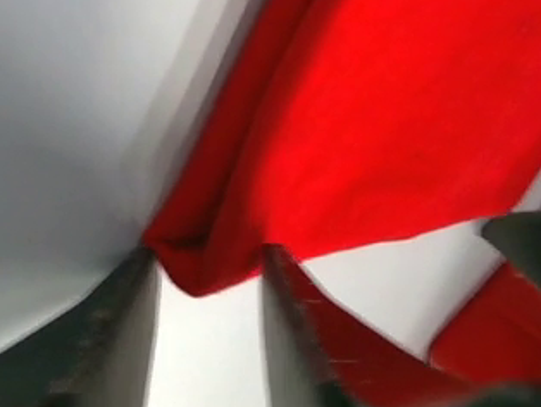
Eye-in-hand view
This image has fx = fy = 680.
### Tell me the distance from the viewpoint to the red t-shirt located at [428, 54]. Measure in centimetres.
16.7

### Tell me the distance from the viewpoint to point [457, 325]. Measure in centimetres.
50.6

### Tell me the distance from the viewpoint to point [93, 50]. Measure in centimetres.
10.2

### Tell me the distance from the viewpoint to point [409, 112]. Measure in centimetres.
18.2

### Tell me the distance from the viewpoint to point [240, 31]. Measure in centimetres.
12.6

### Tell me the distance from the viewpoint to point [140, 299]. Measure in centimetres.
11.8

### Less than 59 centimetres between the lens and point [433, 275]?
Yes.

